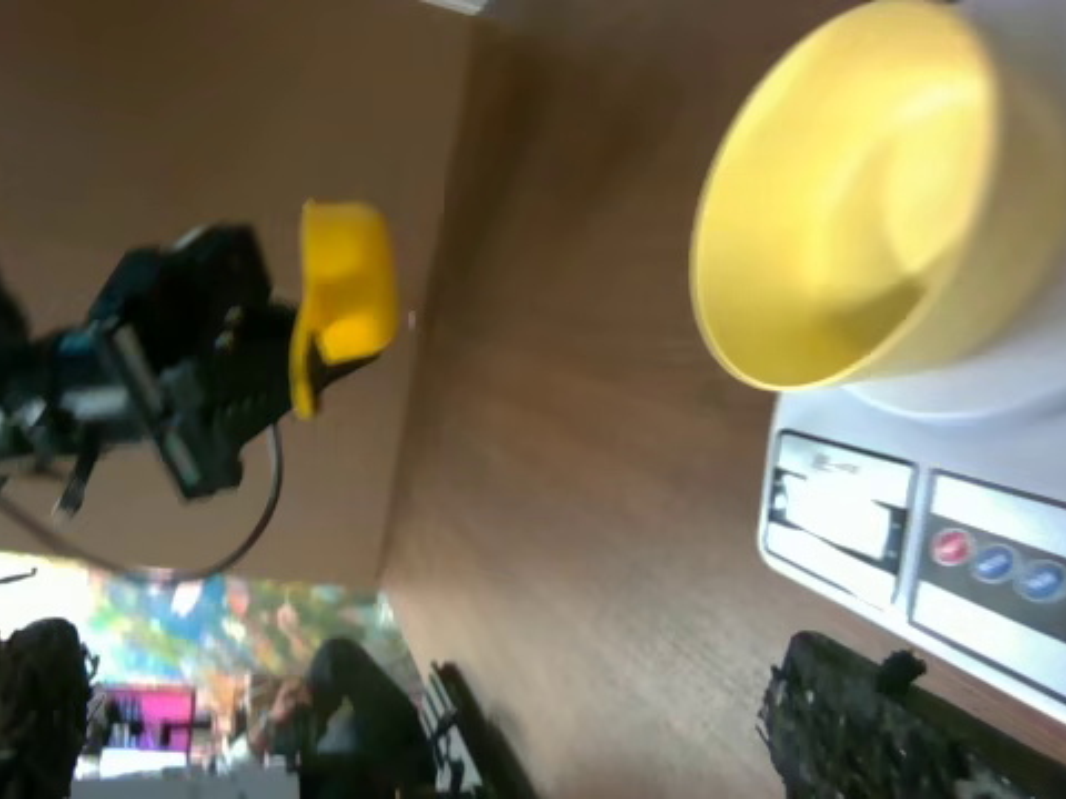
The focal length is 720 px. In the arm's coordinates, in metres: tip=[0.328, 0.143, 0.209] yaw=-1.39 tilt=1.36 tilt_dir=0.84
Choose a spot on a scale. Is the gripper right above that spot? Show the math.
Scale: at (960, 509)
Spot straight below the gripper: right of the image
Offset right in the image ≈ -0.062 m
Offset up in the image ≈ 0.061 m
Image right, in the arm's axes = (cos(yaw), sin(yaw)) = (cos(-1.39), sin(-1.39)) = (0.180, -0.984)
Image up, in the arm's axes = (-sin(yaw), cos(yaw)) = (0.984, 0.180)
Move = offset right * image right + offset up * image up = -0.062 * (0.180, -0.984) + 0.061 * (0.984, 0.180) = (0.049, 0.072) m
Goal = tip + move = (0.328, 0.143) + (0.049, 0.072) = (0.377, 0.215) m
Length of the move = sqrt(0.049^2 + 0.072^2) = 0.087 m
Lined up (within 0.02 m)? 0.087 >= 0.02, so no
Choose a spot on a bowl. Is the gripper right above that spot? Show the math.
Bowl: at (885, 211)
Spot straight below the gripper: right of the image
Offset right in the image ≈ -0.041 m
Offset up in the image ≈ 0.163 m
Image right, in the arm's axes = (cos(yaw), sin(yaw)) = (cos(-1.39), sin(-1.39)) = (0.180, -0.984)
Image up, in the arm's axes = (-sin(yaw), cos(yaw)) = (0.984, 0.180)
Move = offset right * image right + offset up * image up = -0.041 * (0.180, -0.984) + 0.163 * (0.984, 0.180) = (0.153, 0.070) m
Goal = tip + move = (0.328, 0.143) + (0.153, 0.070) = (0.481, 0.213) m
Length of the move = sqrt(0.153^2 + 0.070^2) = 0.168 m
Lined up (within 0.02 m)? 0.168 >= 0.02, so no
